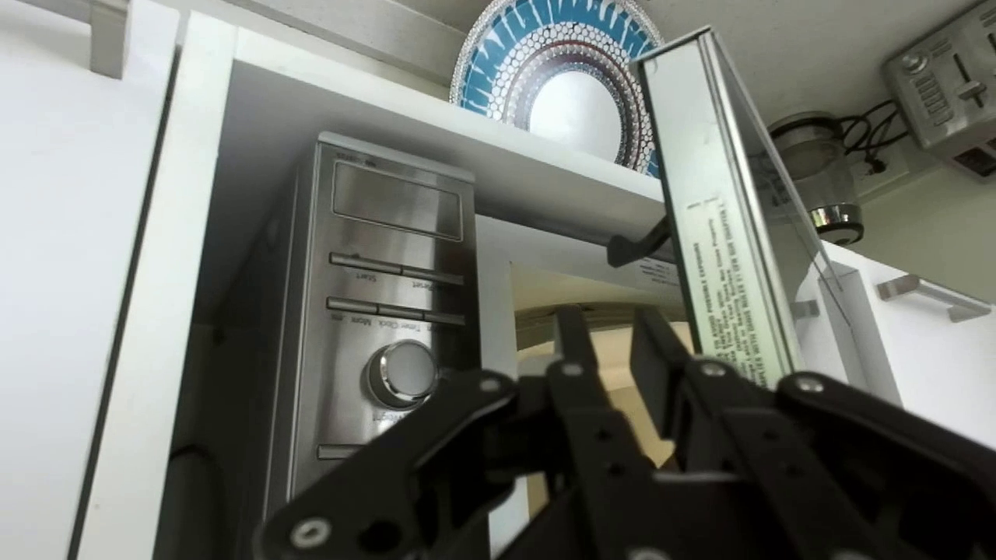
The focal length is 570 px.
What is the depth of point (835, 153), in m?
1.116
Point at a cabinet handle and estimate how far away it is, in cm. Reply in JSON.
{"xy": [969, 308], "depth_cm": 61.5}
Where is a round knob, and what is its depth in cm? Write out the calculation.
Location: (402, 372)
Edges: (370, 388), (434, 362)
Size in the image = √((434 - 370)² + (388 - 362)²) = 69 px
Real size ≈ 2.9 cm
Depth = focal length × real size / size in the image = 570 × 2.9 / 69 = 24.0 cm
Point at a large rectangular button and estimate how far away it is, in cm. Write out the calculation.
Location: (337, 304)
Edges: (326, 302), (377, 309)
Size in the image = √((377 - 326)² + (309 - 302)²) = 51 px
Real size ≈ 2.2 cm
Depth = focal length × real size / size in the image = 570 × 2.2 / 51 = 24.6 cm
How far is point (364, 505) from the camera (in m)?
0.086
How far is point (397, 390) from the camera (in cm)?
23.8
